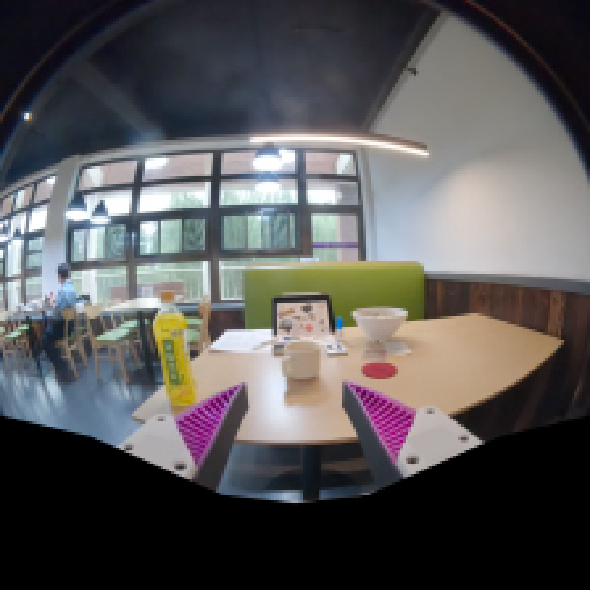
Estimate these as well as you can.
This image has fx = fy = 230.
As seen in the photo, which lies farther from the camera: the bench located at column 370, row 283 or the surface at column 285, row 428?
the bench located at column 370, row 283

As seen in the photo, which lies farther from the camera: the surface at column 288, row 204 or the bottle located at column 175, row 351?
the surface at column 288, row 204

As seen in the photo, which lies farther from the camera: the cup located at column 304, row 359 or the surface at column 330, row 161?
the surface at column 330, row 161

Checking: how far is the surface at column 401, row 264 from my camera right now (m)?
about 1.553 m

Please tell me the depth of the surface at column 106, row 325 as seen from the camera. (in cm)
about 222.2 cm

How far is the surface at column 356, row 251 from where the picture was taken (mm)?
about 3522 mm

